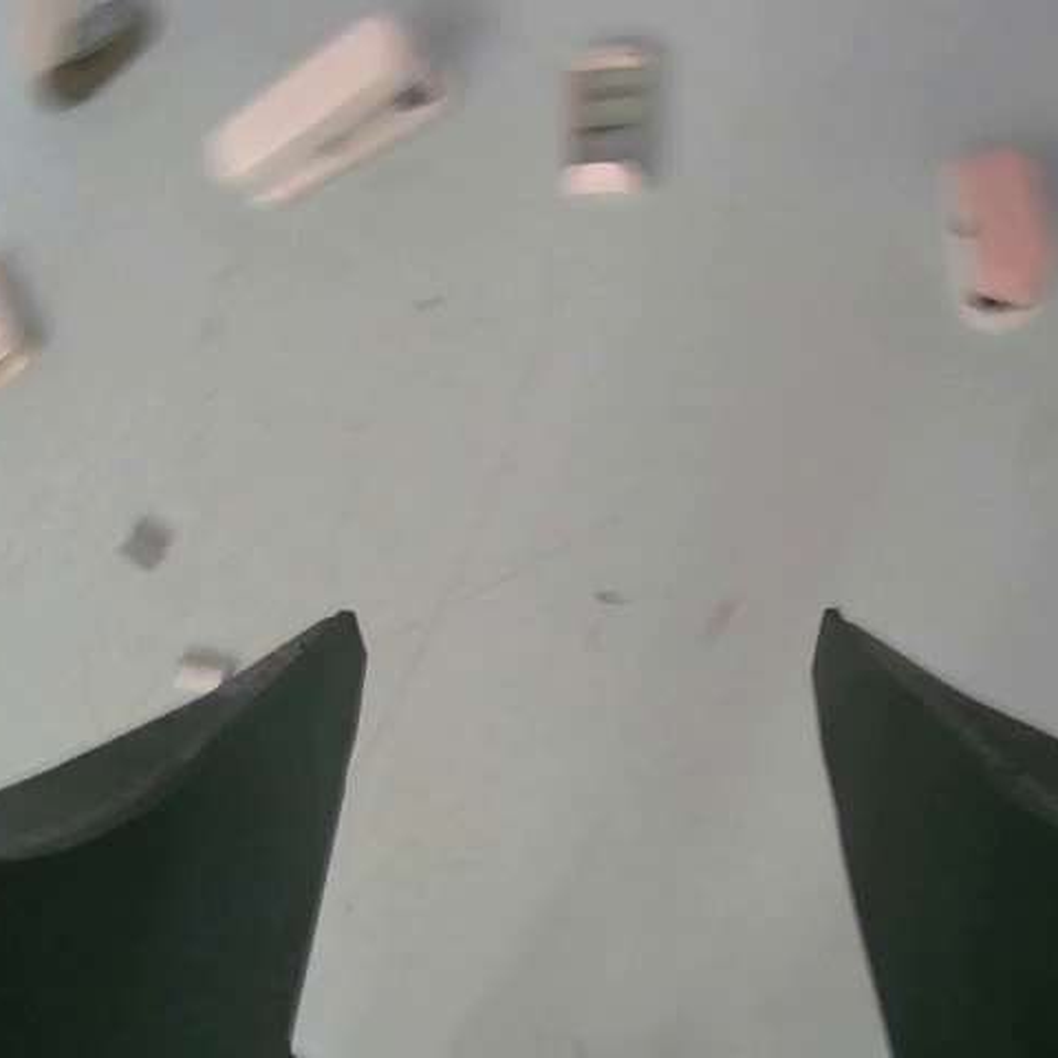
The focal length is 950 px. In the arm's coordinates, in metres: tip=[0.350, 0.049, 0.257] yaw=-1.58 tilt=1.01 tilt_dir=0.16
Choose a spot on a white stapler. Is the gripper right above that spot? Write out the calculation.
White stapler: at (364, 93)
Spot straight below the gripper: (742, 628)
Offset right in the picture ≈ -0.153 m
Offset up in the picture ≈ 0.227 m
Picture right, in the arm's axes = (cos(yaw), sin(yaw)) = (cos(-1.58), sin(-1.58)) = (-0.009, -1.000)
Picture up, in the arm's axes = (-sin(yaw), cos(yaw)) = (1.000, -0.009)
Move = offset right × picture right + offset up × picture up = -0.153 × (-0.009, -1.000) + 0.227 × (1.000, -0.009) = (0.228, 0.151) m
New position = tip + move = (0.350, 0.049) + (0.228, 0.151) = (0.578, 0.200) m
Length of the move = √(0.228² + 0.151²) = 0.273 m
Lined up (within 0.02 m)? 0.273 ≥ 0.02, so no
